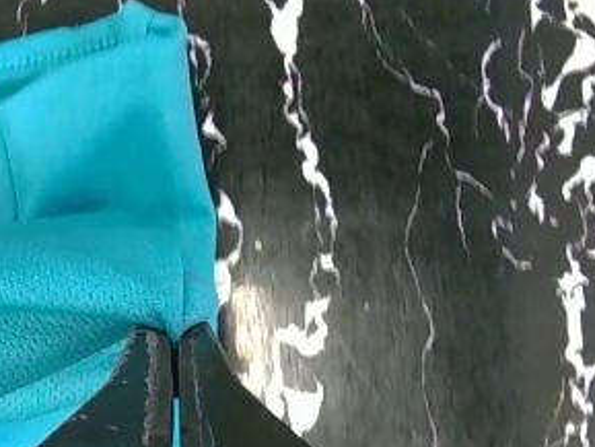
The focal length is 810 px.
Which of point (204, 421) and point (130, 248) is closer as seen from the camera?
point (204, 421)

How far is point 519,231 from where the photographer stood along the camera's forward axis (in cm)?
34.1

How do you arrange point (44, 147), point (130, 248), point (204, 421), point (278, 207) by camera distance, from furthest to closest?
1. point (278, 207)
2. point (44, 147)
3. point (130, 248)
4. point (204, 421)

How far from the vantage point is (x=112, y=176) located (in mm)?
296

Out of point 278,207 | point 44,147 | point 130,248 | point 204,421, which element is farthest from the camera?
point 278,207

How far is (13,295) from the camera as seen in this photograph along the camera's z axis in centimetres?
14.8

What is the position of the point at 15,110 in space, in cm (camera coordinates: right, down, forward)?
(-11.0, -4.4, 30.3)

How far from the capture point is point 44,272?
151 millimetres

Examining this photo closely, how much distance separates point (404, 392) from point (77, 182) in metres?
0.15

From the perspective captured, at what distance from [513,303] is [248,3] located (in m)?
0.16

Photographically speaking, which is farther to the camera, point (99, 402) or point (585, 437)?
point (585, 437)

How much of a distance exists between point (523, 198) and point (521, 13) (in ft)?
0.25

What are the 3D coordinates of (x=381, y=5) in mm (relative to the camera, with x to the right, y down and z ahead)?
(33, -89, 337)

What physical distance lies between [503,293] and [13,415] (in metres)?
0.23

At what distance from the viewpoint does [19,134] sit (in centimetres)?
30.1

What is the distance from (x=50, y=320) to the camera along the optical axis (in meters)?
0.15

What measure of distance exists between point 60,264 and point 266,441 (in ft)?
0.26

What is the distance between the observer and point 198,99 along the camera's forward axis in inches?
12.80

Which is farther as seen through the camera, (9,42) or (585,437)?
(585,437)

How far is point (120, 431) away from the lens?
8.9 cm

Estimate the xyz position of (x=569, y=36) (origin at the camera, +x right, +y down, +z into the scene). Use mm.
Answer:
(109, -76, 347)

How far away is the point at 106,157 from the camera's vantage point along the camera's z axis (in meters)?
0.30

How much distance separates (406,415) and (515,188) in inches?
4.01
